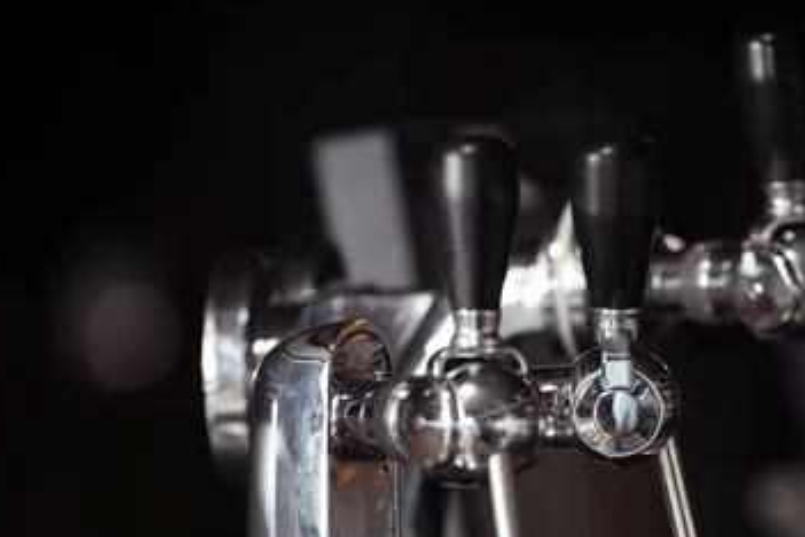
Q: How far is pixel column 361, row 407 away from the beer tap at pixel column 498, row 384?
(A) 10cm
(B) 5cm
(C) 2cm
A: A
Q: Does the camera see the blurred beer tap at pixel column 794, row 214 at a greater distance than the tap handle knob at pixel column 475, row 216?
(A) Yes
(B) No
A: A
Q: Is distance camera to pixel column 219, row 349 smaller than 70cm?
(A) Yes
(B) No
A: B
Q: Check whether pixel column 416, row 239 lies at a greater depth than the beer tap at pixel column 498, row 384.
(A) Yes
(B) No
A: A
Q: The tap handle knob at pixel column 475, row 216 and the blurred beer tap at pixel column 794, row 214: distance?
(A) 23cm
(B) 33cm
A: A
Q: For my depth test, please say which of pixel column 361, row 407 and pixel column 349, row 244 is the farther object.
(A) pixel column 361, row 407
(B) pixel column 349, row 244
A: B
